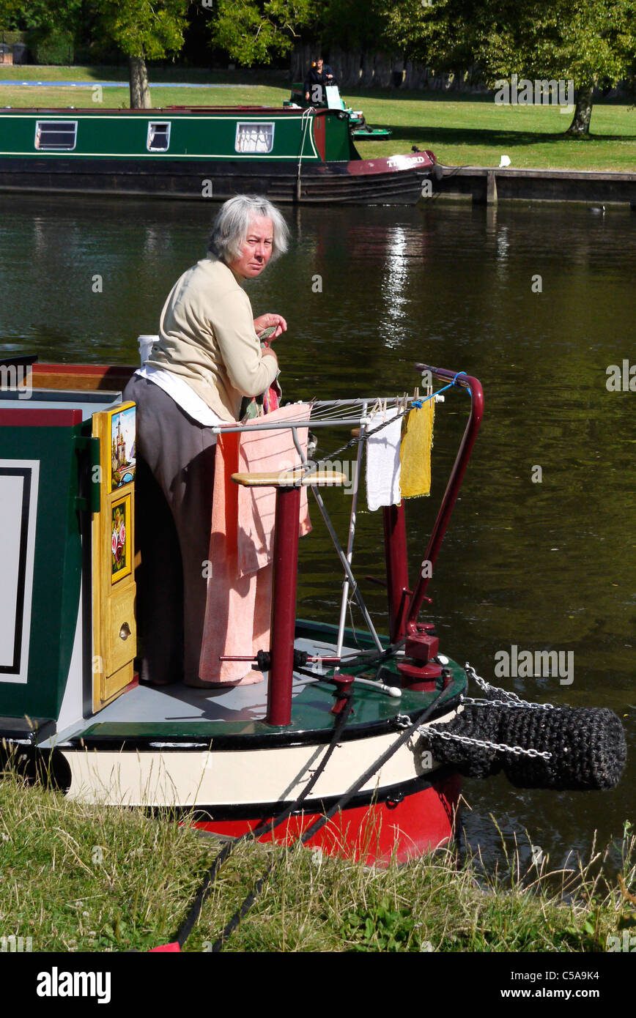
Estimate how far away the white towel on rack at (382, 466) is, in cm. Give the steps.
Edge pixels: (384, 409), (382, 506)
Physical size ≈ 34.6 cm
Size in pixels = sqrt((384 - 382)^2 + (506 - 409)^2) = 97 px
Focal length ≈ 2600 px
Distance = focal length * physical size / size in pixels = 2600 * 34.6 / 97 = 927.4 cm
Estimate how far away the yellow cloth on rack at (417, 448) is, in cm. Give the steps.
Edge pixels: (422, 402), (417, 497)
Physical size ≈ 34.9 cm
Size in pixels = sqrt((422 - 417)^2 + (497 - 402)^2) = 95 px
Distance = focal length * physical size / size in pixels = 2600 * 34.9 / 95 = 955.2 cm
